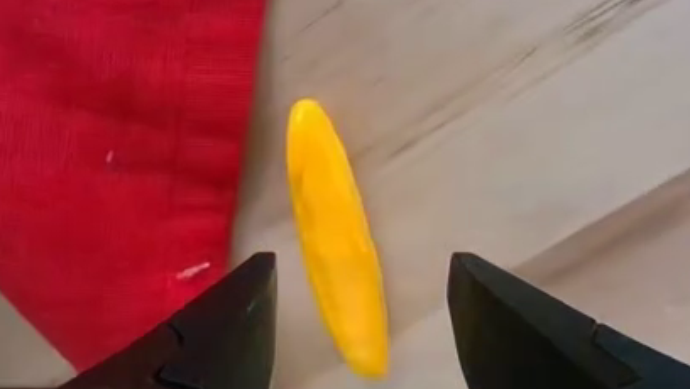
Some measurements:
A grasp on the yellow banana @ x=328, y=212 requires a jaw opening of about 1.6 centimetres.
